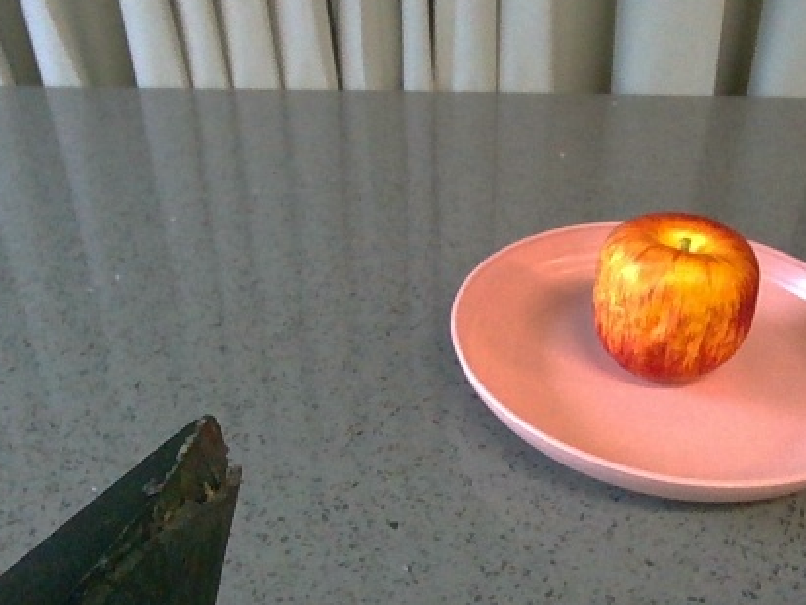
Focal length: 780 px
### Which way should a virtual pan shift the view, left or right, so that the plate located at [803, 403] drifts toward the edge?
1: left
2: right
1

### If this photo were rotated a quarter turn clockwise, which part would the apple located at [676, 289] end up in, bottom or top?
1: top
2: bottom
2

